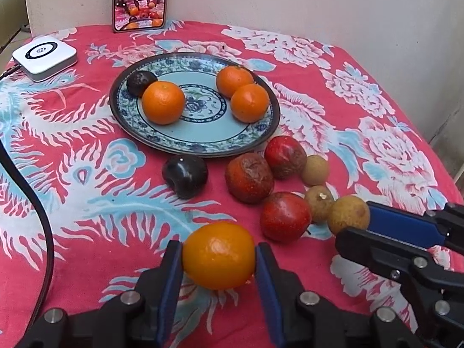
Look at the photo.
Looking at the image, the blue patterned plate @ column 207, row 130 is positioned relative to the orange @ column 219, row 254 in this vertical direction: up.
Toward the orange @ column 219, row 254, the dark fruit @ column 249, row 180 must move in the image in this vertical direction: down.
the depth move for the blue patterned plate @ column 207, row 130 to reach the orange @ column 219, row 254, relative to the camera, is closer
